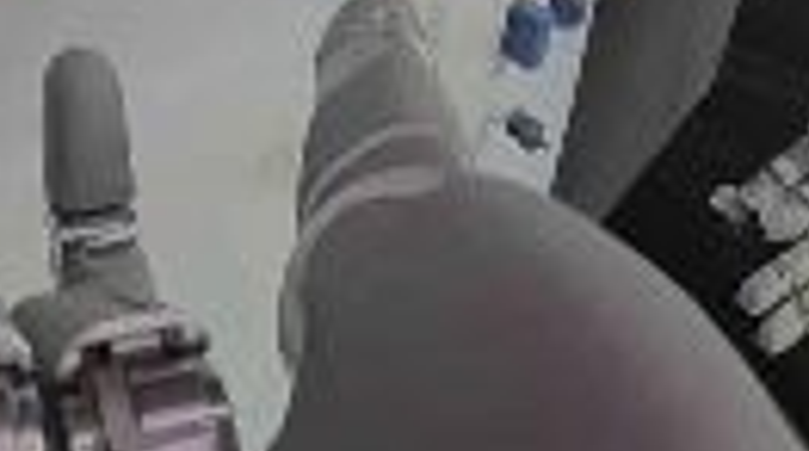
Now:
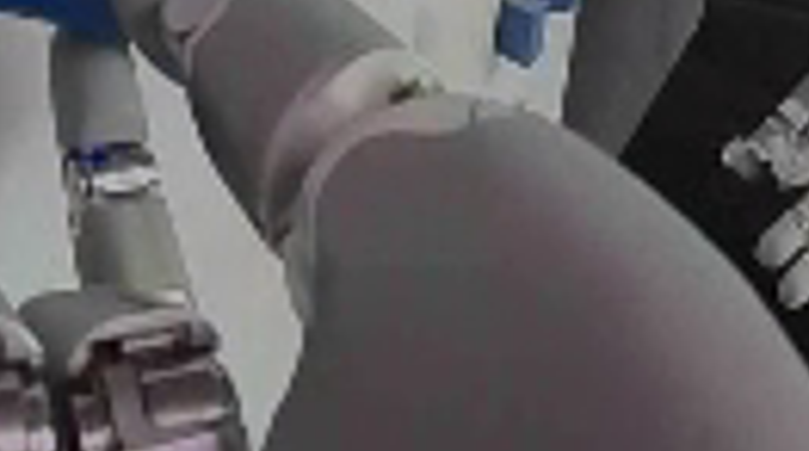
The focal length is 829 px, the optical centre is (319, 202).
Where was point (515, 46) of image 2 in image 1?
[522, 50]
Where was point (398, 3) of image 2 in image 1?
out of view
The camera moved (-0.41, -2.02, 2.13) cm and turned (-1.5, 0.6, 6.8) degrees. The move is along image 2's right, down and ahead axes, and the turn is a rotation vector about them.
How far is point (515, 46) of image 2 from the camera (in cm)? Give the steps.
Same point in image 1: (522, 50)
Lens distortion: too large to triangulate
Estimated depth ≈ 32.7 cm
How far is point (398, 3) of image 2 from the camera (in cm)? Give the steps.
Same point in image 1: out of view, so can't triangulate
Estimated depth ≈ 26.9 cm
